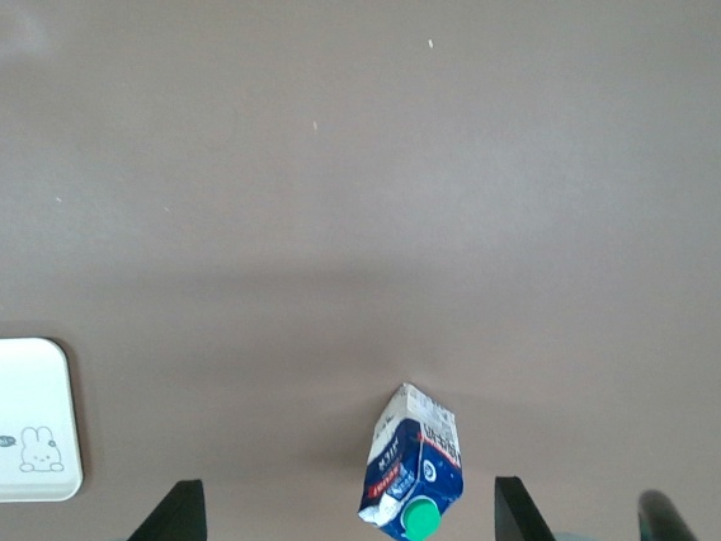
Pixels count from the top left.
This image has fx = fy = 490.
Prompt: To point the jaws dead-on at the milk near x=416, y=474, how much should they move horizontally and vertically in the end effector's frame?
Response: Right by 0.042 metres; down by 0.112 metres.

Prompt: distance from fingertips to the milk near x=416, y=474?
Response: 0.272 metres.

